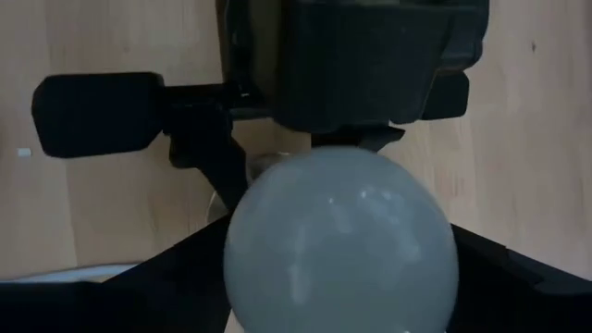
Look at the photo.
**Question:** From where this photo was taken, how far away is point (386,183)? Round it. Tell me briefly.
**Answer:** About 3 inches from the camera.

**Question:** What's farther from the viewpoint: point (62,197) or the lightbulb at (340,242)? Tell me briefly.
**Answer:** I think point (62,197).

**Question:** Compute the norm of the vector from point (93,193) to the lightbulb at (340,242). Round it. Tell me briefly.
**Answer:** 7 inches

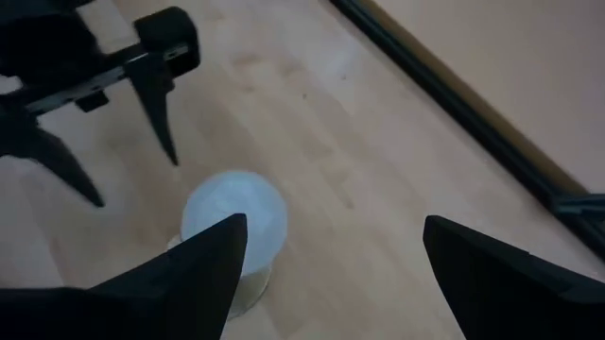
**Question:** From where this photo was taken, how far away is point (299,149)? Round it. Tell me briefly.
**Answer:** About 14 inches from the camera.

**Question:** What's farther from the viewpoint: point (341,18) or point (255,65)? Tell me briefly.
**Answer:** I think point (341,18).

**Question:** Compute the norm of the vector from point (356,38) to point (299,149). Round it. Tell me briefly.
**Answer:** 9 inches

